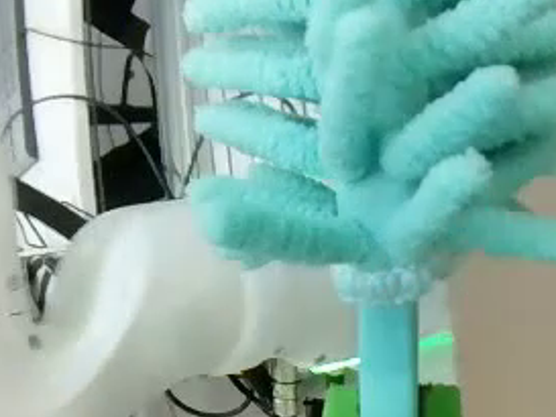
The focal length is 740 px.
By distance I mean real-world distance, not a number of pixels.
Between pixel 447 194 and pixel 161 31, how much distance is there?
763 millimetres

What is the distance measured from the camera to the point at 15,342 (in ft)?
1.14

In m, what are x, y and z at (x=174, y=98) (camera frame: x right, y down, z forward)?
(-0.116, -0.121, 0.801)

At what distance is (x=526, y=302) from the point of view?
0.31 m

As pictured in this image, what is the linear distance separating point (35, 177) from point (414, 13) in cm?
81.8

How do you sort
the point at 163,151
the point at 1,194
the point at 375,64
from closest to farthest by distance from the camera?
the point at 375,64, the point at 1,194, the point at 163,151

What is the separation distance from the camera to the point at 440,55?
9.7cm

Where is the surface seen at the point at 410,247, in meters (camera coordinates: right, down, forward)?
(0.019, 0.005, 0.103)

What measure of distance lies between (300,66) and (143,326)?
29.3 cm

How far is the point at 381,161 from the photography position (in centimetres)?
10.3

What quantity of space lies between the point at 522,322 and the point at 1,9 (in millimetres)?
849

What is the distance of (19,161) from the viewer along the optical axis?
2.918 ft

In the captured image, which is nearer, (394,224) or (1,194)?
(394,224)

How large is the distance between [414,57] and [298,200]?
0.088ft

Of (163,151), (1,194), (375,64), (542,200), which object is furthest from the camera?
(163,151)

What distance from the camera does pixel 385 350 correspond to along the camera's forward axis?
0.11 meters

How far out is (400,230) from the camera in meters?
0.10

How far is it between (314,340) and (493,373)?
0.17 metres

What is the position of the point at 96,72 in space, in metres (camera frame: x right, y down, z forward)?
(-0.207, -0.155, 0.809)

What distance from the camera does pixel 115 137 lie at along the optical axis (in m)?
0.82

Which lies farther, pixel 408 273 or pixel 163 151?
pixel 163 151

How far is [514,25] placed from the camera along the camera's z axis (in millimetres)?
94

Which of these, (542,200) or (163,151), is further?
(163,151)
